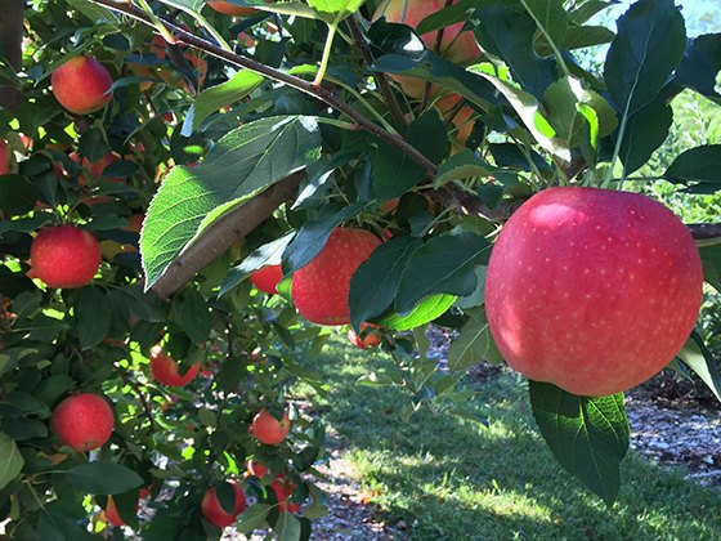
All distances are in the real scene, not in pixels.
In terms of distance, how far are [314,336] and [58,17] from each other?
1069mm

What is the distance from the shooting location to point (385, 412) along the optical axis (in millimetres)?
4774

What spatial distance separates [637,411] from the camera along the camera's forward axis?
488cm

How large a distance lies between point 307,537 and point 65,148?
1076 mm

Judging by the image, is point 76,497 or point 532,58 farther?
point 76,497

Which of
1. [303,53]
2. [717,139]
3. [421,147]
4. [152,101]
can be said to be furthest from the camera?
[717,139]

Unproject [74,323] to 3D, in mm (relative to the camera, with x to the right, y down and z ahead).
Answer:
(-484, 90, 1299)

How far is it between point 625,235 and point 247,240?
87cm

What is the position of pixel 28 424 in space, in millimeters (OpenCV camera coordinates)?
(-515, 239, 1196)

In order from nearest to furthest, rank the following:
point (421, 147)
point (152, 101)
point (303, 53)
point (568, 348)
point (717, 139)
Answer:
point (568, 348), point (421, 147), point (303, 53), point (152, 101), point (717, 139)

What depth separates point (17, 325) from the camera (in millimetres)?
1257

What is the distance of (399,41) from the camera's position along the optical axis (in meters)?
0.64

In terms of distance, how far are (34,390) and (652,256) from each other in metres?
1.07

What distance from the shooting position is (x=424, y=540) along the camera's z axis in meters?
3.16

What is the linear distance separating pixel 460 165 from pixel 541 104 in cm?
7

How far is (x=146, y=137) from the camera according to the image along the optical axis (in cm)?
145

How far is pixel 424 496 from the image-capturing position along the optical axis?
3.56m

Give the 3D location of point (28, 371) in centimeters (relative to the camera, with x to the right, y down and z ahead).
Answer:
(-54, 16, 125)

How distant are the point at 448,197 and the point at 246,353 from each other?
53.7 inches

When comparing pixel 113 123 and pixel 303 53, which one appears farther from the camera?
pixel 113 123

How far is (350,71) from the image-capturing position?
2.14ft

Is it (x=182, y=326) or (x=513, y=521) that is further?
(x=513, y=521)

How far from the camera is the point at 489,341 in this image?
873 millimetres
